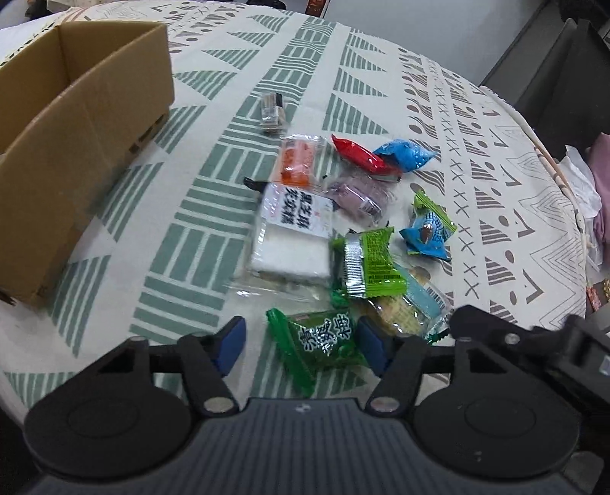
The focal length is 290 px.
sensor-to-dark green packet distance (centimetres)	14.7
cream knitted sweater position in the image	Not visible.
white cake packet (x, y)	(294,236)
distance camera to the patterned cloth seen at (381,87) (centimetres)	32.0
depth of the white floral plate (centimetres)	Not in view.
